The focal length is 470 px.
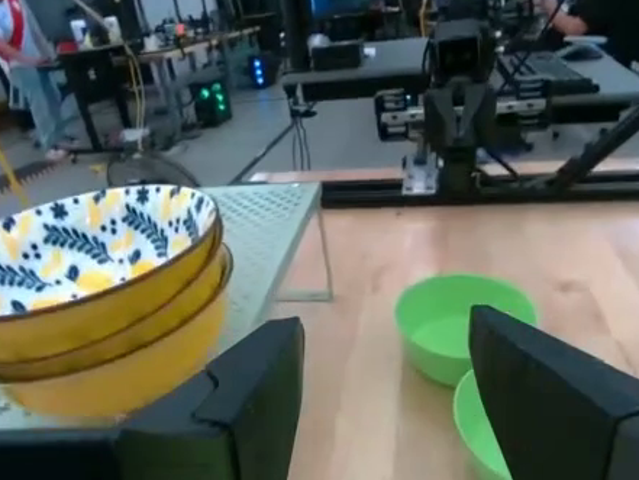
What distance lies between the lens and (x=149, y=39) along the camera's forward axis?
413.1cm

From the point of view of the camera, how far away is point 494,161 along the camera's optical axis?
29.59 inches

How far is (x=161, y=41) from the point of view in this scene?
4.188m

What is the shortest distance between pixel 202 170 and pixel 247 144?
0.576m

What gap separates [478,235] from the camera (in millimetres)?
608

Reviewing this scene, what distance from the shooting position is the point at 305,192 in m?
0.457

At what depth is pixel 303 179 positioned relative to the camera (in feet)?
2.862

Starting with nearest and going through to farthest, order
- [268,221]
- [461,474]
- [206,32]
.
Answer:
[461,474] → [268,221] → [206,32]

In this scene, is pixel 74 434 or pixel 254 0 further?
pixel 254 0

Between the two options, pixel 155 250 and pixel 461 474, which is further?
pixel 461 474

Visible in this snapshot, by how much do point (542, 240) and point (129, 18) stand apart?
435.9 cm

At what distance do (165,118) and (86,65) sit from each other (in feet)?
2.474

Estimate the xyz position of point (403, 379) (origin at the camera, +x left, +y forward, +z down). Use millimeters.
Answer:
(-73, 405, 121)

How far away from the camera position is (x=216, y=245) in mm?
205

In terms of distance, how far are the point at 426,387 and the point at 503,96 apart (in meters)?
0.318

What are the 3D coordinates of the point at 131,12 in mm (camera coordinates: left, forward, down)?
(1590, 4012, -1924)

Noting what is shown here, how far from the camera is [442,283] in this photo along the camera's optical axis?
0.448 metres

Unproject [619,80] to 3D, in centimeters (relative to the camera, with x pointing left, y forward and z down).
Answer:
(-64.2, 97.1, -34.1)

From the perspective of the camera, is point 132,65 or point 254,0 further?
point 254,0

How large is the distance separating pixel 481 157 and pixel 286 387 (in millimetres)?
765

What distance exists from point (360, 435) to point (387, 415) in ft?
0.094

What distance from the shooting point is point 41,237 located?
0.244 metres

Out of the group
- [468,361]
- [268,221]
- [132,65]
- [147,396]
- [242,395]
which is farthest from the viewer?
[132,65]
